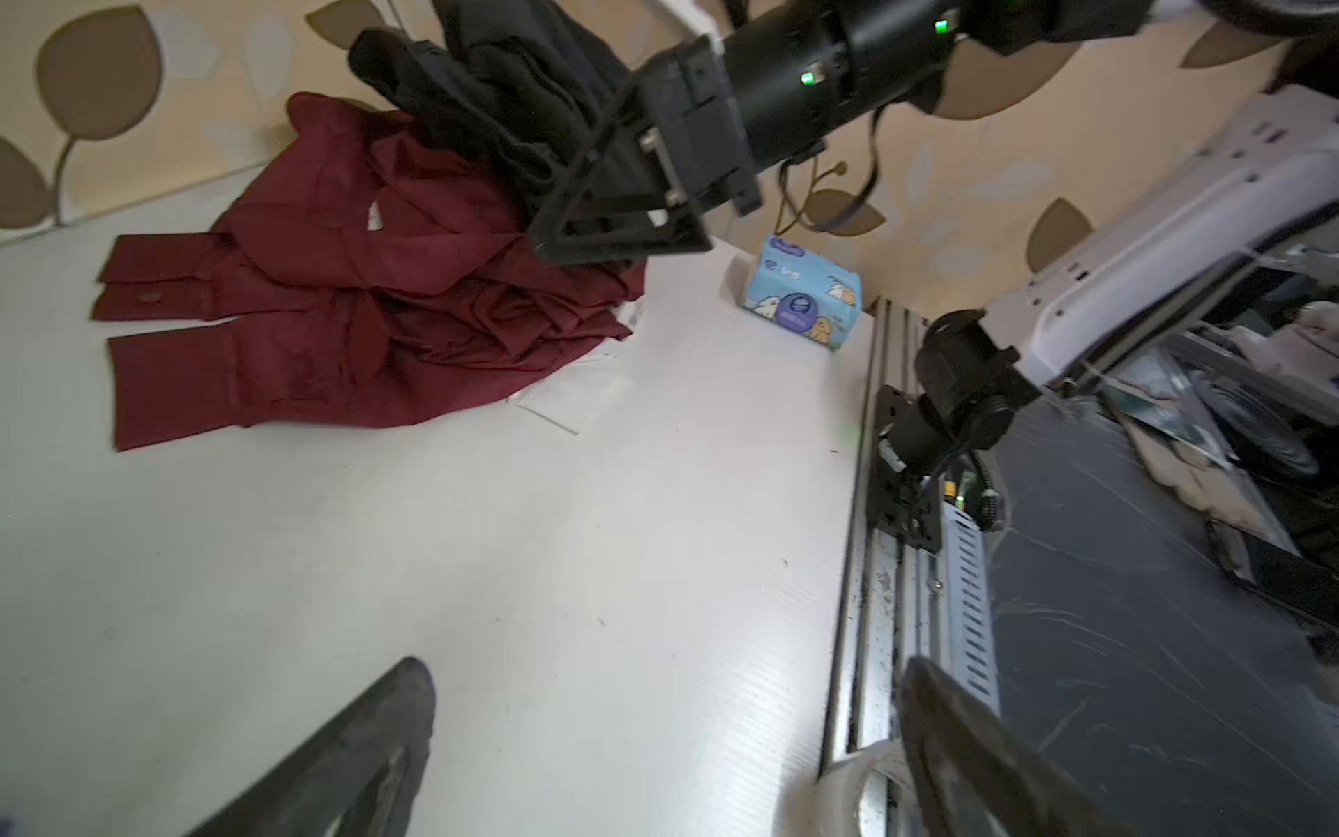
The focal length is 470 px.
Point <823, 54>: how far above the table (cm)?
28.2cm.
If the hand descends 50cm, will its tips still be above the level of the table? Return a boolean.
False.
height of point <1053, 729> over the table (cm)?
0.0cm.
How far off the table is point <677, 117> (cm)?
25.2cm.
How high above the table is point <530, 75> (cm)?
17.8cm.
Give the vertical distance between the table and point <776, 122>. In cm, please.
25.7cm.
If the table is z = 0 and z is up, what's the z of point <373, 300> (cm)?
4.5cm.
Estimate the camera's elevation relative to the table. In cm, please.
32.0cm.
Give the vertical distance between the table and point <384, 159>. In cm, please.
7.1cm.
